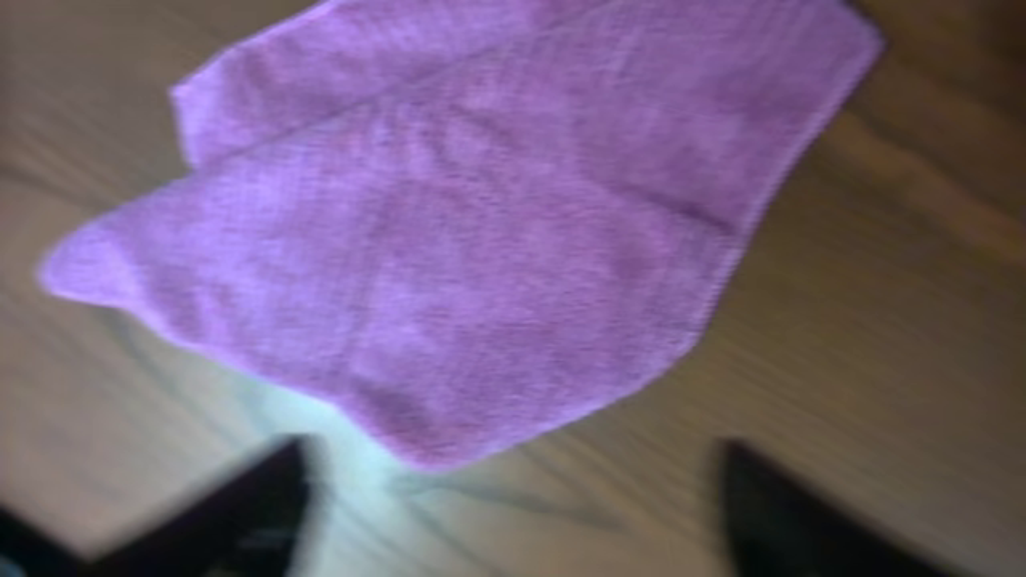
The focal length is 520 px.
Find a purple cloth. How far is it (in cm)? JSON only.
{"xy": [443, 242], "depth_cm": 22.9}
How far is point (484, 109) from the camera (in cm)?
21.7
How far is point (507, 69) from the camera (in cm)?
21.3
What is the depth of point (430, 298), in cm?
23.6
